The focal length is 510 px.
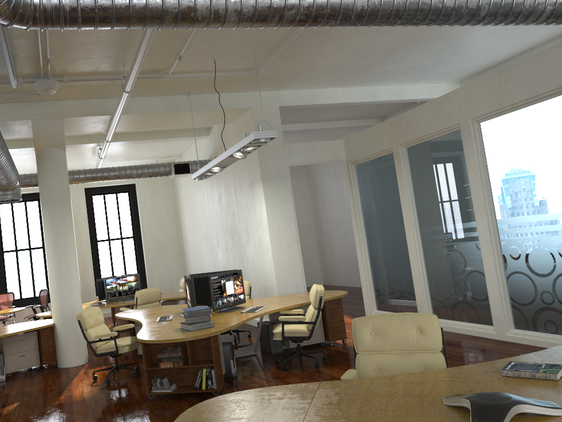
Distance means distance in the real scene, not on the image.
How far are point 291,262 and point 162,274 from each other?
699 centimetres

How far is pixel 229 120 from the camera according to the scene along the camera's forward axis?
398 inches

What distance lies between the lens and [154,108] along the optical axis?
8672 mm

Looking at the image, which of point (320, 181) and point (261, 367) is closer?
point (261, 367)

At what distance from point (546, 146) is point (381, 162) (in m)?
3.05

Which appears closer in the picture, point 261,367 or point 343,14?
point 343,14

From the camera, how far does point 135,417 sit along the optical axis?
16.9 ft

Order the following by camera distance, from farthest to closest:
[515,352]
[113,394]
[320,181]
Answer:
[320,181], [515,352], [113,394]

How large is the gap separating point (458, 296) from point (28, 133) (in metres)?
7.55

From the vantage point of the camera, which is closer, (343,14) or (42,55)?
(343,14)

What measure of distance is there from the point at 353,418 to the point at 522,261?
16.8ft

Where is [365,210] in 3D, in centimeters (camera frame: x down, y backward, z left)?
(-1, -988, -152)

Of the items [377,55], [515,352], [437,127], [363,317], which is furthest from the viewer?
[377,55]

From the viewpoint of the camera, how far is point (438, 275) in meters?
8.37

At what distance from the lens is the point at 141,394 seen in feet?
19.7

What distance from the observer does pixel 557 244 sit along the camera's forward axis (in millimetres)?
6590

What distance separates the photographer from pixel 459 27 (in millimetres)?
8136

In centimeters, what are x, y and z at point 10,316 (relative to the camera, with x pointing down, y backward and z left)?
(278, -1223, 702)

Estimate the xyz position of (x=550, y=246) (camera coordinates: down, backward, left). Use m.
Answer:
(0.42, -6.66, -3.10)

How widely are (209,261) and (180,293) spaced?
183cm

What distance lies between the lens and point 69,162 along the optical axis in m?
13.0

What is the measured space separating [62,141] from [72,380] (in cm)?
390

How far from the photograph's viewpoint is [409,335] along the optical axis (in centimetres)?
389
